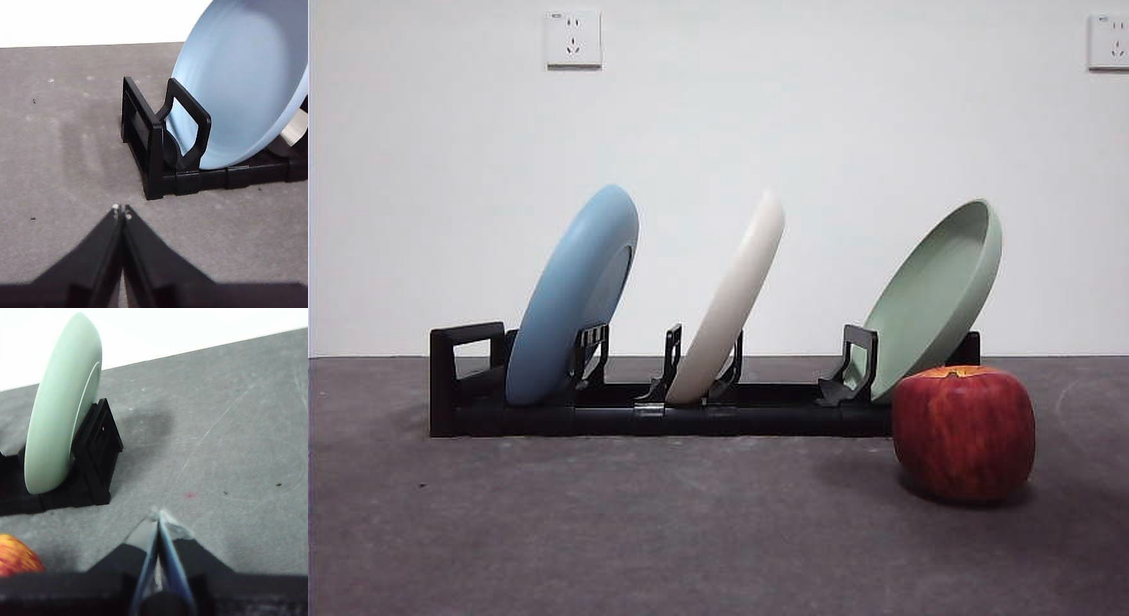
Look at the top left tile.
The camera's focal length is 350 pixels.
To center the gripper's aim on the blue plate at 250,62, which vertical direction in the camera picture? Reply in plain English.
Looks like up.

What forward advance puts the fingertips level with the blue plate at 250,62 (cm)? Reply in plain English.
About 23.7 cm along the axis.

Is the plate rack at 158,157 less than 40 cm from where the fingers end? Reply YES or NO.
YES

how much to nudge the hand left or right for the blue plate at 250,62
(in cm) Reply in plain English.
About 12.7 cm right, I think.

